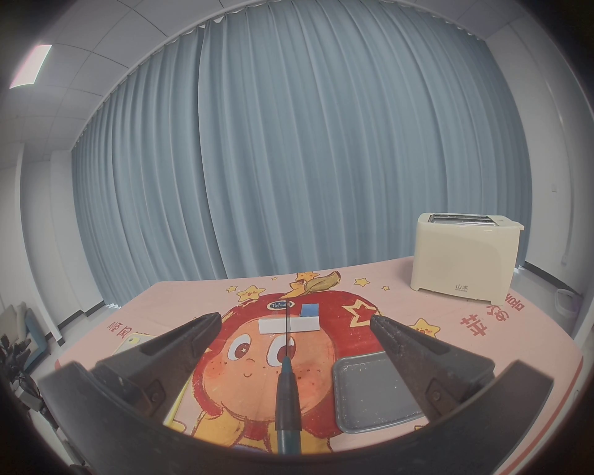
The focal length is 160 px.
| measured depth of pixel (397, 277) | 37.6 centimetres |
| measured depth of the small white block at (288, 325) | 27.6 centimetres |
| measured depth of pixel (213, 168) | 91.2 centimetres |
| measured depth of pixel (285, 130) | 85.6 centimetres |
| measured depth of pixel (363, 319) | 27.2 centimetres |
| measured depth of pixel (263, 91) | 77.9 centimetres |
